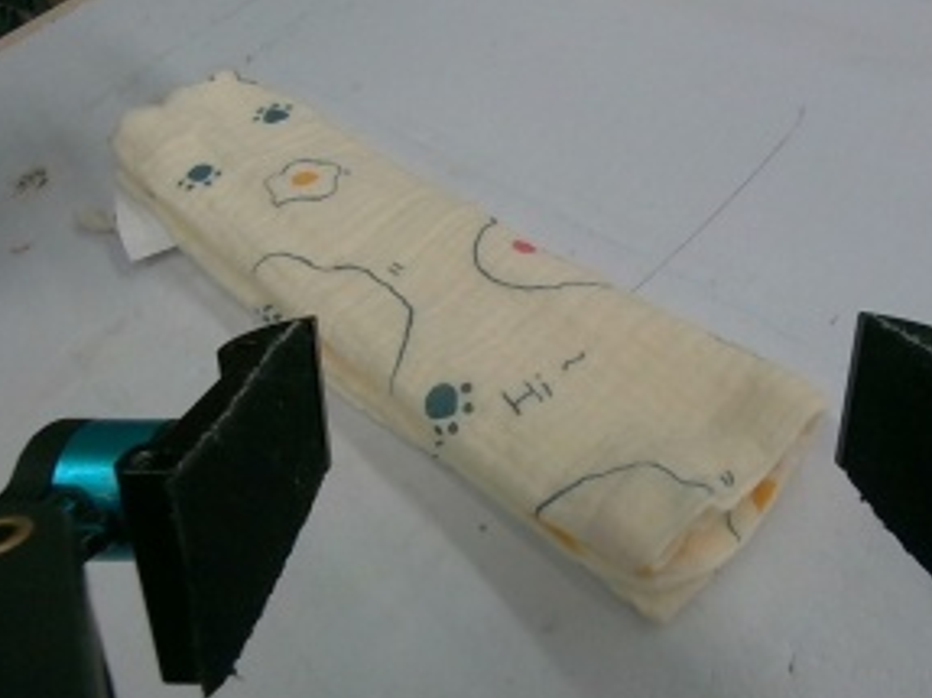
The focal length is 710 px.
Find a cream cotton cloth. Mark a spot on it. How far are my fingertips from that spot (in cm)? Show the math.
Where the fingertips would meet: at (564, 371), depth ≈ 11.2 cm
Cream cotton cloth: at (612, 420), depth ≈ 17.9 cm
Forward = object depth − fingertip depth = 17.9 − 11.2 = 6.7 cm
Right of the fingertips ≈ 1.7 cm
Down from the fingertips ≈ 1.6 cm
Straight-line distance = √(forward² + right² + down²) = √(6.7² + 1.7² + 1.6²) = 7.1 cm
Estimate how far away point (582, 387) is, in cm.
18.8
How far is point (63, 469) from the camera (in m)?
0.071
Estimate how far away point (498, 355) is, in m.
0.197
